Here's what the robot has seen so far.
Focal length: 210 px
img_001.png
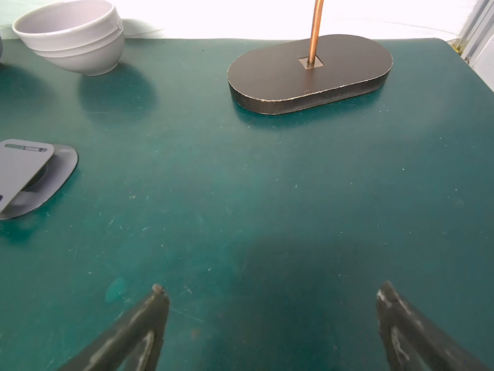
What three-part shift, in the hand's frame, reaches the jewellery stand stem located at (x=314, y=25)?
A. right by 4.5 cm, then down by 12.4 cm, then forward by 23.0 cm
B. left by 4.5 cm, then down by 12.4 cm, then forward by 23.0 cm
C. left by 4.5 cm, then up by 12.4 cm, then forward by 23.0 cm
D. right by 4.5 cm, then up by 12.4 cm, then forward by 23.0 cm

D

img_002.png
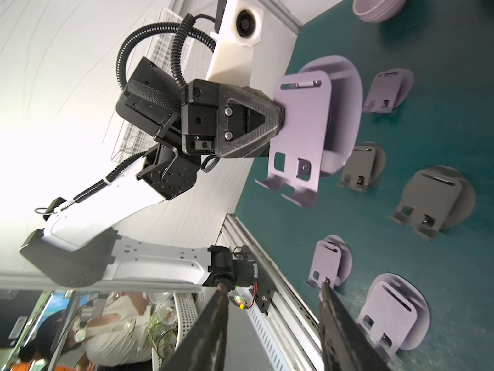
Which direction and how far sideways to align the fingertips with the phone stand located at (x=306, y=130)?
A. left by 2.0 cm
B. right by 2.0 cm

B

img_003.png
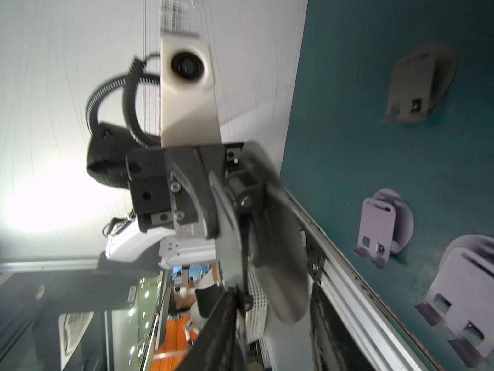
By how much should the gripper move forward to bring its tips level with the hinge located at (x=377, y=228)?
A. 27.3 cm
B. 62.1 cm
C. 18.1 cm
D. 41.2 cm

C

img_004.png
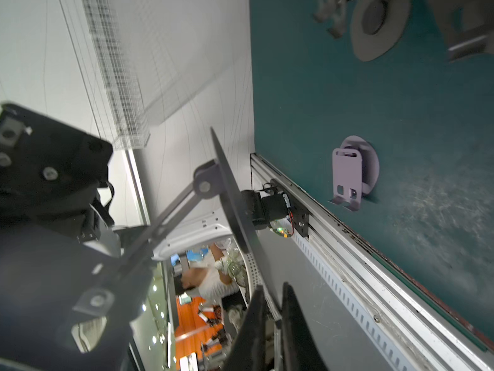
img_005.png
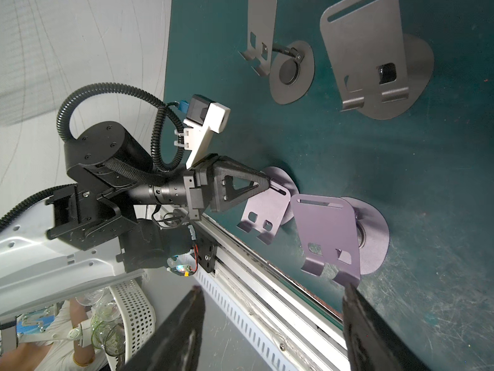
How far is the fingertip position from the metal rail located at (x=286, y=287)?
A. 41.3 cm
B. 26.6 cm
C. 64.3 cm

B

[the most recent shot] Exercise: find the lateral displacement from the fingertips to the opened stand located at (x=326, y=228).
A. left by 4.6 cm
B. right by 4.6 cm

B

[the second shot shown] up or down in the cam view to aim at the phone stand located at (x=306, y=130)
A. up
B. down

A

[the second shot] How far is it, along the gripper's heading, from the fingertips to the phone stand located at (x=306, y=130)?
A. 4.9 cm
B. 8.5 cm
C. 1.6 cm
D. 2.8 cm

B

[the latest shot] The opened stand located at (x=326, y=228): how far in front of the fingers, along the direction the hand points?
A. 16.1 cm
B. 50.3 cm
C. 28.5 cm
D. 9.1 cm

D

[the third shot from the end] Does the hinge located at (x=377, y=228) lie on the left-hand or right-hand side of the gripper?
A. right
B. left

A

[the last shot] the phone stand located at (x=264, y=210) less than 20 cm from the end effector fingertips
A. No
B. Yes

A

